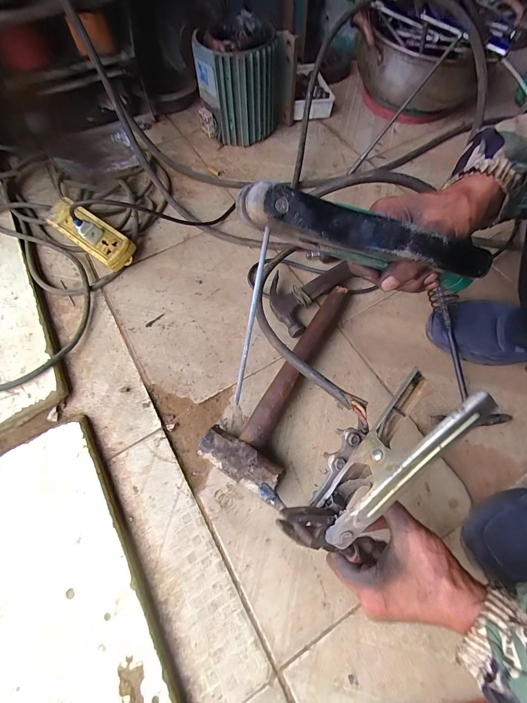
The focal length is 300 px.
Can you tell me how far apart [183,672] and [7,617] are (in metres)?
0.204

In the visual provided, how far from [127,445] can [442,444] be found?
37.9 cm

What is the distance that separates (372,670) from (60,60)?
1143 millimetres

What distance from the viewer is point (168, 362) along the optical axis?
45.7cm

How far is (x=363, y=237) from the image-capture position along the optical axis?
0.220 meters

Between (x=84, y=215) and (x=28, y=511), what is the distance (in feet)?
1.567

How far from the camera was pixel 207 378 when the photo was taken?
44.4 cm

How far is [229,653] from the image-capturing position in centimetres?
32.1

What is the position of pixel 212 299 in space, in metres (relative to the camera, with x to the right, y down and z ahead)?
(-0.086, -0.087, 0.504)

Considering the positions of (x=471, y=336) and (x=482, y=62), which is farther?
(x=482, y=62)

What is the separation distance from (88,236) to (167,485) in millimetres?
419

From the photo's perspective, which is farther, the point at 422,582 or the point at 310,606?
the point at 310,606

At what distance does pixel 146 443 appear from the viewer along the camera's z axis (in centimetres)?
41.1

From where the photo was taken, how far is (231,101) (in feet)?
1.948

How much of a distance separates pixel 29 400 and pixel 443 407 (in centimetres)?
59.2

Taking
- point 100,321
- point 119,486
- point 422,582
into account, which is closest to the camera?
point 422,582

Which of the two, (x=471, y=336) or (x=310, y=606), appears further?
(x=471, y=336)

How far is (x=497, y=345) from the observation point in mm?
412

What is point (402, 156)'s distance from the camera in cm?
62.9

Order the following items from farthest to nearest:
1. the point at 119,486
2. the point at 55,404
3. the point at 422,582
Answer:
the point at 55,404 → the point at 119,486 → the point at 422,582

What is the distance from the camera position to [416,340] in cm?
46.9

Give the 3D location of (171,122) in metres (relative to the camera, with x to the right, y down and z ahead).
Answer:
(-0.237, -0.591, 0.766)

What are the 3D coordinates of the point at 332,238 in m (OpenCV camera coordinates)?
(0.051, -0.082, 0.217)
